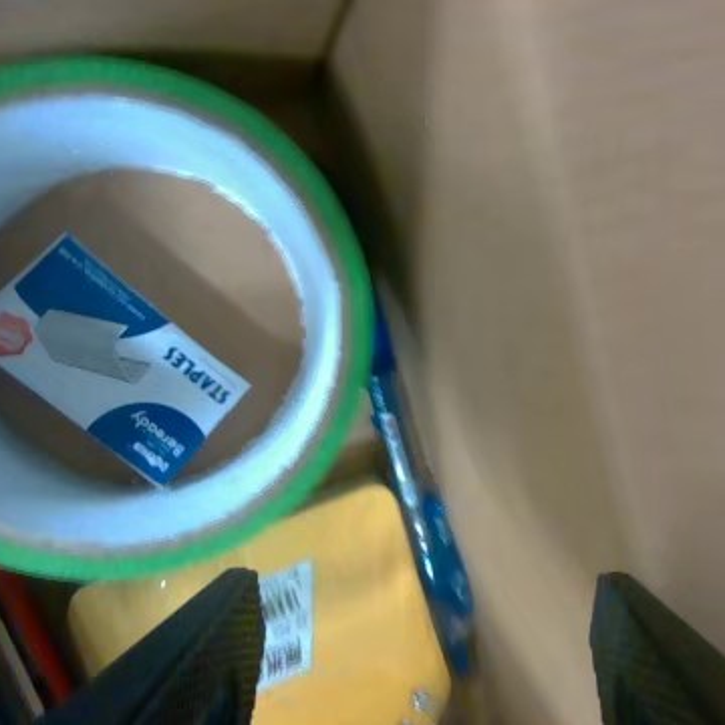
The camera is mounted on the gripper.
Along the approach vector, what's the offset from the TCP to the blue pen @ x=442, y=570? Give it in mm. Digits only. 63
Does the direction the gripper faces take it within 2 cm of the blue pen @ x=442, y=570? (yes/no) No
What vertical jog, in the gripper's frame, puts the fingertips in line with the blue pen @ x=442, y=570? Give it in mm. down by 52
